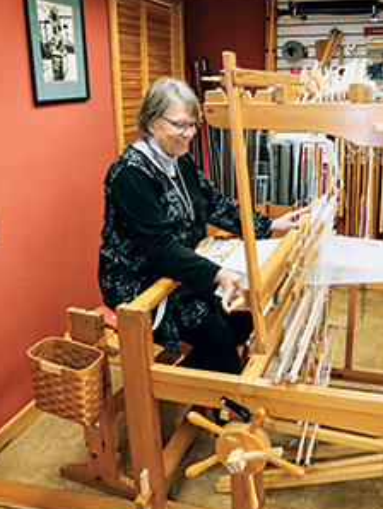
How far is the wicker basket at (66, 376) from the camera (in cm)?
197.7
